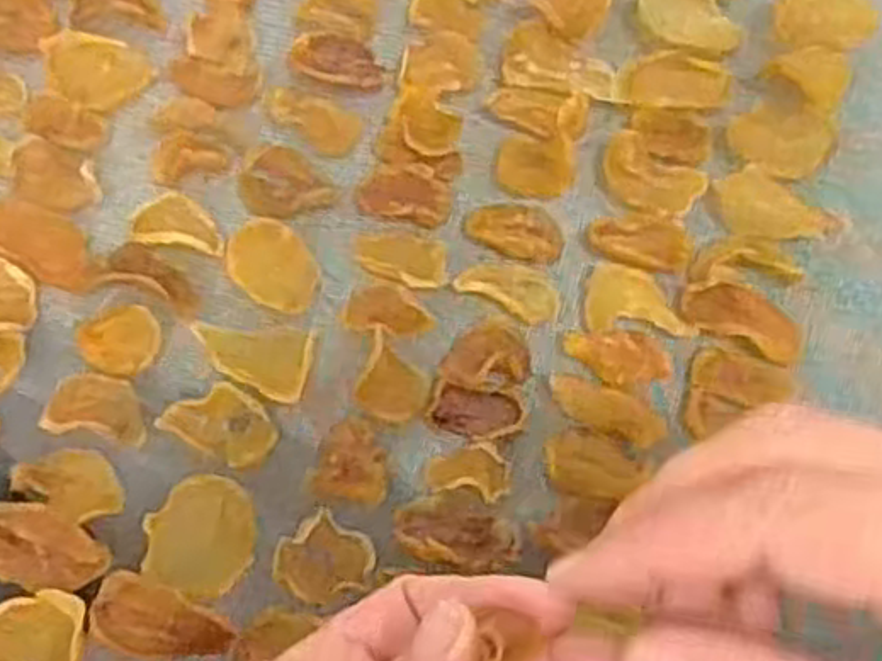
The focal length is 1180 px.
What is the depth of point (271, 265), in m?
0.361
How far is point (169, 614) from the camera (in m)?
0.322
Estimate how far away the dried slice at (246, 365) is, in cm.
35.2
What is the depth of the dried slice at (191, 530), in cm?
33.3
